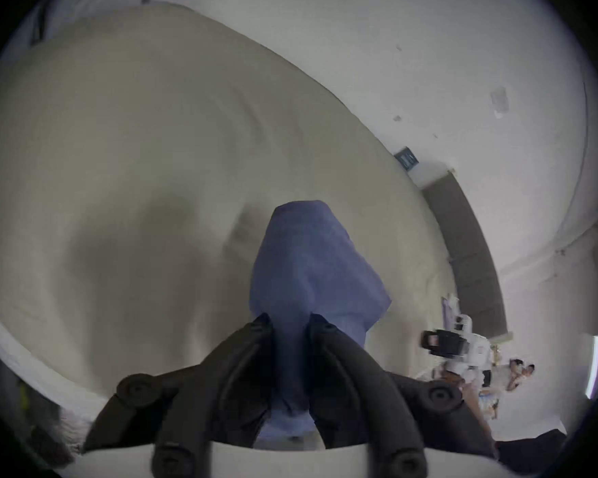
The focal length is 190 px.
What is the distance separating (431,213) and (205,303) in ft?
4.490

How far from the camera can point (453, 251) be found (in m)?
0.928

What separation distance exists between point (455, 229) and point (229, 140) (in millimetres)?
1309

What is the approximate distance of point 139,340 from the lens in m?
0.099

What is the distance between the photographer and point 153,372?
0.313 ft

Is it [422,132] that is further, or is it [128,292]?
[422,132]

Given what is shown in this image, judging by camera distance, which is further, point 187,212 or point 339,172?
point 339,172

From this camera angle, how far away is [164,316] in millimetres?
121

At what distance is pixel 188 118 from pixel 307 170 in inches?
8.12

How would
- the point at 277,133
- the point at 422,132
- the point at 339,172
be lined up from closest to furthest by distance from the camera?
the point at 277,133 < the point at 339,172 < the point at 422,132

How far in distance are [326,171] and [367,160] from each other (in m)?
0.320

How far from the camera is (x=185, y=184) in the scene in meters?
0.171

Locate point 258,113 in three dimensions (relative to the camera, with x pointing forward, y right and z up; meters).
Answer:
(0.290, -0.070, 0.221)

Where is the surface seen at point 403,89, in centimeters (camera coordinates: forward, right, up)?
(75.4, 58.5, 82.1)

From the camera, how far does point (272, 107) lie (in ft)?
1.085

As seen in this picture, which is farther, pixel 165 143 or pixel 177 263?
pixel 165 143

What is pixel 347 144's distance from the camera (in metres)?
0.529

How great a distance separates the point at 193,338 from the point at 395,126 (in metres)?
1.331

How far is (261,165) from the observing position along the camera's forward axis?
9.85 inches

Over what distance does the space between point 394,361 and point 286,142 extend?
46.7cm

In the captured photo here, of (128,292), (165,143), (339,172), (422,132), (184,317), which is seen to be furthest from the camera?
(422,132)

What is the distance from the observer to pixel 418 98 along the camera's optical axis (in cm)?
77.7

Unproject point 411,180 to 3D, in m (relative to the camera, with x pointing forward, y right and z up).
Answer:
(1.137, 0.763, 0.390)
